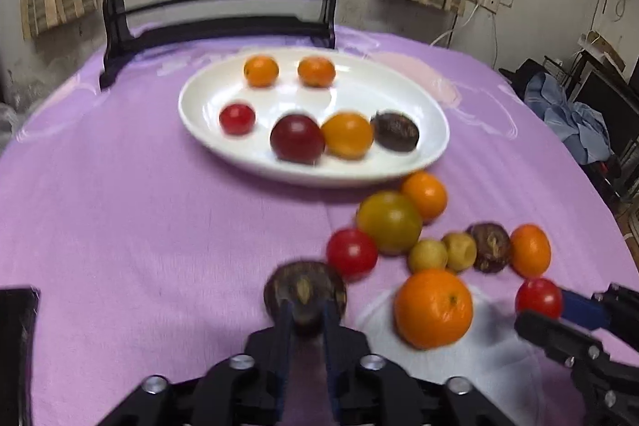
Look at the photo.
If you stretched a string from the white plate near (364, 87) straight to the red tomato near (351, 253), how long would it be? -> 24.7 cm.
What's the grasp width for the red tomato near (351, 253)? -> 2.9 cm.
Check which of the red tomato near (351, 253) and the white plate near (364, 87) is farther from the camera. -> The white plate.
